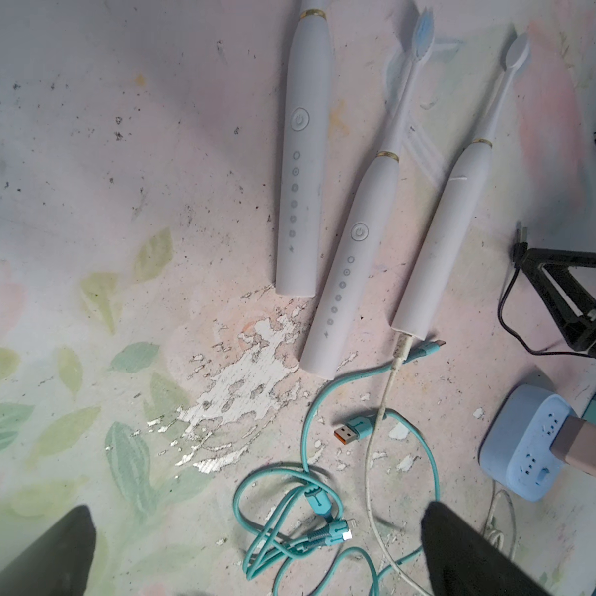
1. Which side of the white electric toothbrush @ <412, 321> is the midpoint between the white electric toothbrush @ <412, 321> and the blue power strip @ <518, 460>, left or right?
right
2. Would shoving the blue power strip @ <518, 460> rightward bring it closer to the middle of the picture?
no
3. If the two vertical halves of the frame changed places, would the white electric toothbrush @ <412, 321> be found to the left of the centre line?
yes
